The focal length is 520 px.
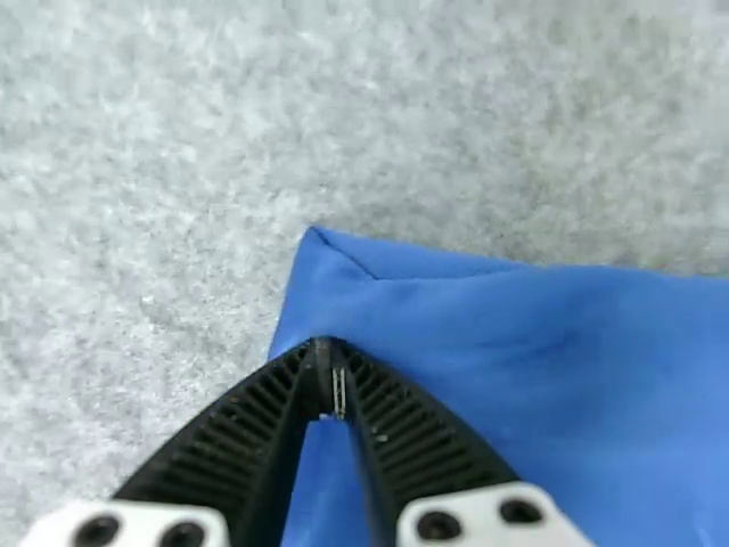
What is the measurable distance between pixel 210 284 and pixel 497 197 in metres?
0.08

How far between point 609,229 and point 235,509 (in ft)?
0.41

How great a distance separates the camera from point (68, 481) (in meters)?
0.15

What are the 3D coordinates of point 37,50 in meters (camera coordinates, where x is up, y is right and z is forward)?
(0.053, -0.077, 0.126)

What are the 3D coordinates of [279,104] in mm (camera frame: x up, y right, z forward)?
(42, -19, 134)

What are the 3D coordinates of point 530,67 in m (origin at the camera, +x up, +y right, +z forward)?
(0.052, 0.047, 0.137)

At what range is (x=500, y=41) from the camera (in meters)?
0.14

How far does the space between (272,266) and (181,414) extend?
0.05 meters

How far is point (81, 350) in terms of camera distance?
0.472ft

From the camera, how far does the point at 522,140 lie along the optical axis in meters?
0.14

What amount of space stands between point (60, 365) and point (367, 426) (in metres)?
0.10

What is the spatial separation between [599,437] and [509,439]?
0.089 feet

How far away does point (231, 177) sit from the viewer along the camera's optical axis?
0.449ft

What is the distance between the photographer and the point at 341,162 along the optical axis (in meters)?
0.14

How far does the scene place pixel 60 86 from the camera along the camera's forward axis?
128mm

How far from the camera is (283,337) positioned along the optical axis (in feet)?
0.47

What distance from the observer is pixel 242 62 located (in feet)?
0.43

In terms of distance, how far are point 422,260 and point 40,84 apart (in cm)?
10.6
